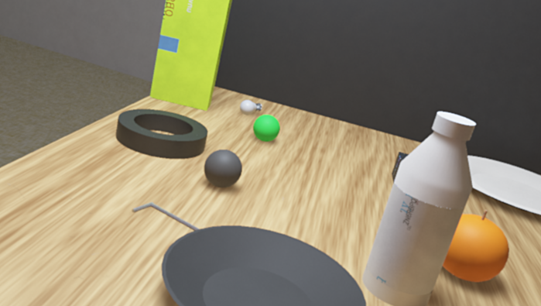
Operator: From this vantage point, how far off is the plate at [259, 280] (centimeters)?
Robot: About 42.7 cm from the camera.
Operator: From this vantage point, how far off is the box at [190, 46] (centimeters)?
Robot: About 82.1 cm from the camera.
Operator: From this vantage point, how far off is the bottle at [422, 216] (centimeters)?
Robot: About 42.1 cm from the camera.
Operator: From this vantage point, how far off is the spot at pixel [172, 275] (centimeters)?
Robot: About 37.9 cm from the camera.
Operator: From this vantage point, how far off is the spot at pixel [433, 230] (centimeters)?
Robot: About 42.3 cm from the camera.
Operator: From this vantage point, how far off is the spot at pixel [283, 221] (centimeters)?
Robot: About 54.7 cm from the camera.
Operator: How far away from the viewer does the spot at pixel [429, 187] sit (centimeters)?
Robot: Maybe 41.4 cm.
Operator: what is distance between the bottle at [422, 216] and the box at [190, 46]
In centimeters, please.
Robot: approx 51.8 cm
